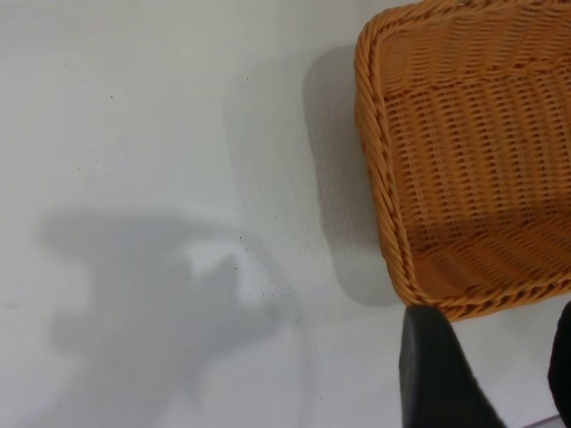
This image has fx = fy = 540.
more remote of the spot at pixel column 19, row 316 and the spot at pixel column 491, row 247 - The spot at pixel column 491, row 247.
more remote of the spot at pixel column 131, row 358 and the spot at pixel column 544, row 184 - The spot at pixel column 544, row 184.
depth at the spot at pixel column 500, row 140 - 0.449 m.
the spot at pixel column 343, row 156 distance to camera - 0.428 m.
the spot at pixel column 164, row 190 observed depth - 0.393 m.
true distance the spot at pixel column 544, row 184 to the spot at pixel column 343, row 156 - 0.171 m.
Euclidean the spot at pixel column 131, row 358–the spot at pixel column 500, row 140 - 0.331 m.
